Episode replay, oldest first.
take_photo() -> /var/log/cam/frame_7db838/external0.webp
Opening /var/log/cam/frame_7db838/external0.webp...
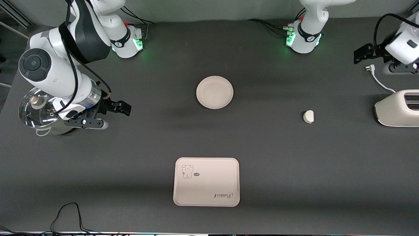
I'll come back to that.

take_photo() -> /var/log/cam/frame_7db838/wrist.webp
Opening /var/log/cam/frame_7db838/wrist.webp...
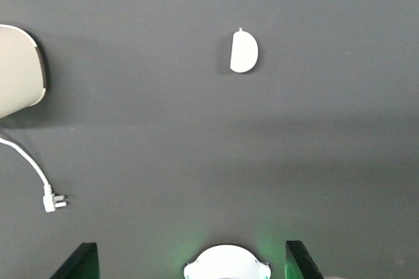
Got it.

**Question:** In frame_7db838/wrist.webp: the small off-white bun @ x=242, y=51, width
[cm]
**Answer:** 4.4 cm

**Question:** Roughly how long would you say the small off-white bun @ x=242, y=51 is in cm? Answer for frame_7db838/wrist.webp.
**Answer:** 6.7 cm

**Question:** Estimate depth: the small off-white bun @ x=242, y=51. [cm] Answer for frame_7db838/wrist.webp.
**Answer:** 50.8 cm

